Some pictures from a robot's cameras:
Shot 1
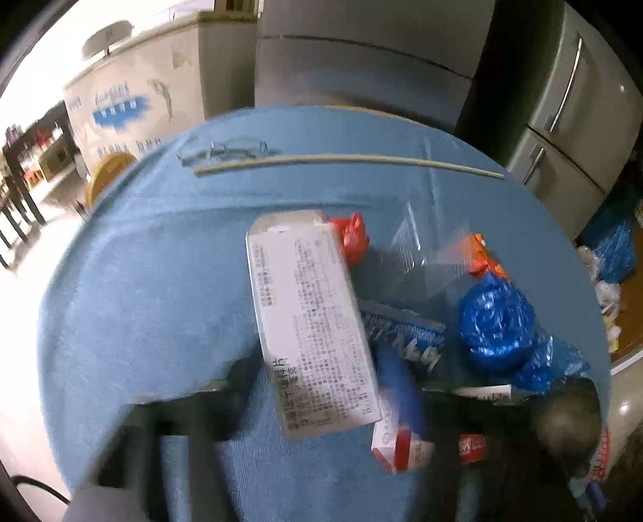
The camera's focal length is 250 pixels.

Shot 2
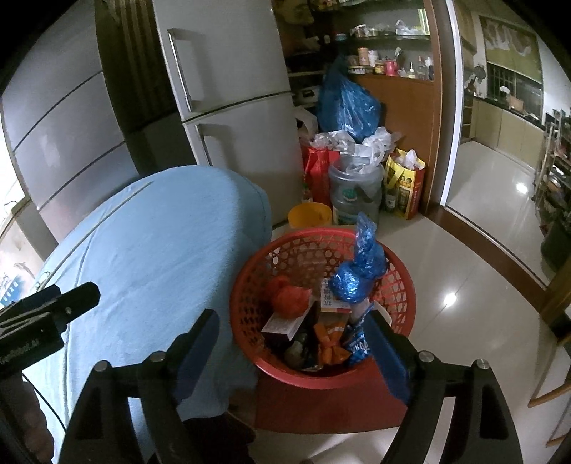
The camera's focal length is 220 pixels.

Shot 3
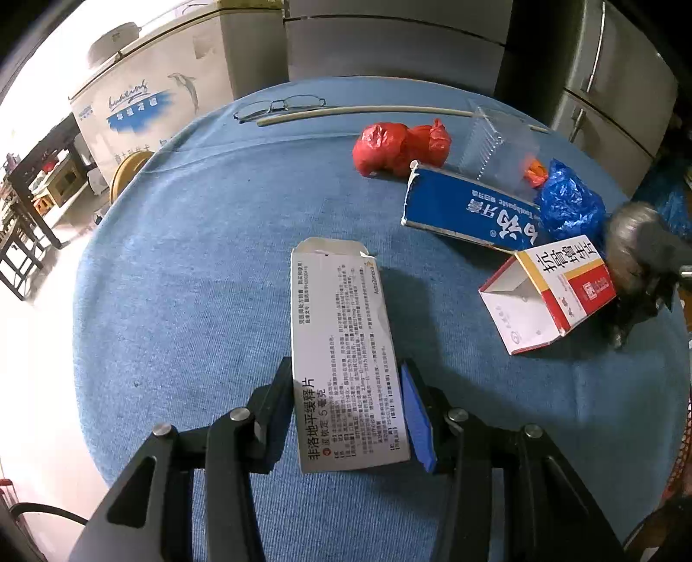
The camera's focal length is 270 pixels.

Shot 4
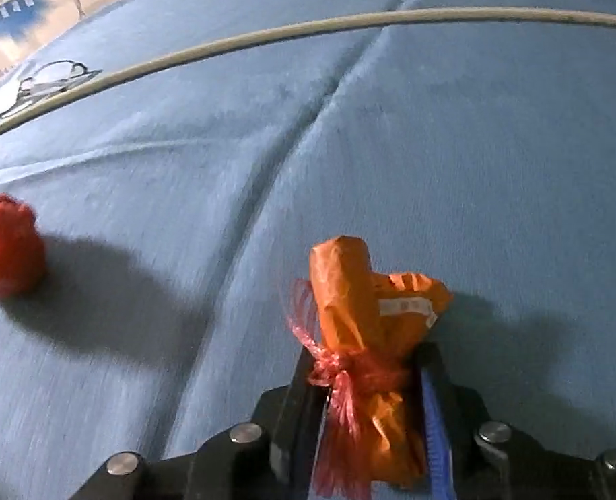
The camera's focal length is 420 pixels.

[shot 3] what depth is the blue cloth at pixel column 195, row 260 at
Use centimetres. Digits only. 16.5
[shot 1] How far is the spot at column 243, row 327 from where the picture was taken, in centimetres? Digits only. 16.9
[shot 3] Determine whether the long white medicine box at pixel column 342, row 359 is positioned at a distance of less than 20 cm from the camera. yes
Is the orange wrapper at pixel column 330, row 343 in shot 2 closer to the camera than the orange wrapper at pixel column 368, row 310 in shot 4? no
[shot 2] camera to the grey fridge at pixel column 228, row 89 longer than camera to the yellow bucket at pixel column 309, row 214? no
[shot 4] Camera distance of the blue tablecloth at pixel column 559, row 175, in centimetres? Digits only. 15.7
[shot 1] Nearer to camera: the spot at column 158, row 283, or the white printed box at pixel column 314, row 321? white printed box at pixel column 314, row 321
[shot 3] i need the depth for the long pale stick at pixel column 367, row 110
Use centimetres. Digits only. 30.3
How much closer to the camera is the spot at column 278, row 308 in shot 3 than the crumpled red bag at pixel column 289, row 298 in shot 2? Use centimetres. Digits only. 16.1
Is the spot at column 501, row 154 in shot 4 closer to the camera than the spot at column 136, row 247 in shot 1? yes
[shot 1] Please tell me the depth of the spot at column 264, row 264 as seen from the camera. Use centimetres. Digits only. 11.4
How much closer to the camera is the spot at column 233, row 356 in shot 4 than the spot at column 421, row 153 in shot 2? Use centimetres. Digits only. 82.3
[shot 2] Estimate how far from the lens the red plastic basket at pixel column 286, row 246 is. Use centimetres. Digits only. 35.6
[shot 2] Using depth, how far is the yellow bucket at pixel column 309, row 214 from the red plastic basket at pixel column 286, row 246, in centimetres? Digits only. 67.4
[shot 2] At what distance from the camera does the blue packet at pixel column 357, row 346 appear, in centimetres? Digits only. 27.7
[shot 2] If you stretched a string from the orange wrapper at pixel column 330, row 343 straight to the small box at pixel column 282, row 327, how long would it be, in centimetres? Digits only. 7.6
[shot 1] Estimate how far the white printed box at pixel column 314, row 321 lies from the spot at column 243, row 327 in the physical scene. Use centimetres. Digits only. 8.4
